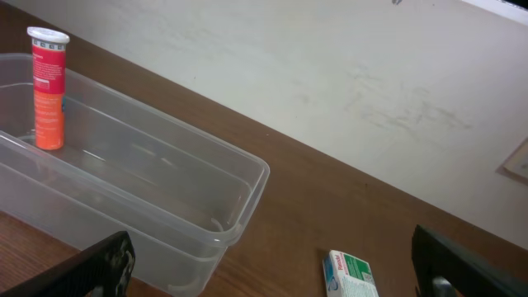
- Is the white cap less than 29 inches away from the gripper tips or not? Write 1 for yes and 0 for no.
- 1
